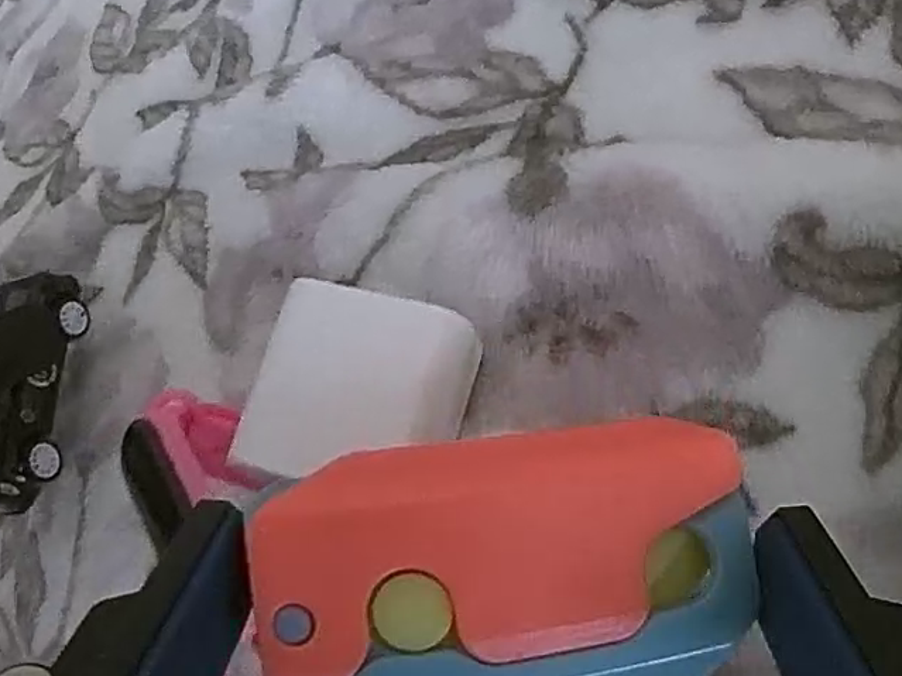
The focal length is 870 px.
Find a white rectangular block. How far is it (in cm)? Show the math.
Location: (360, 369)
Edges: (262, 364), (462, 423)
Span in the image = sqrt((462 - 262)**2 + (423 - 364)**2) = 209 px
Actual span ~ 4.2 cm
Distance from the camera = focal length * actual span / span in the image = 870 * 4.2 / 209 = 17.5 cm
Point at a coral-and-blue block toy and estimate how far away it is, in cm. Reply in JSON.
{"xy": [501, 594], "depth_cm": 10.7}
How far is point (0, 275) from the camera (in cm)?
28.0
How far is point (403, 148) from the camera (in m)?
0.22
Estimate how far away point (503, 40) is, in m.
0.22
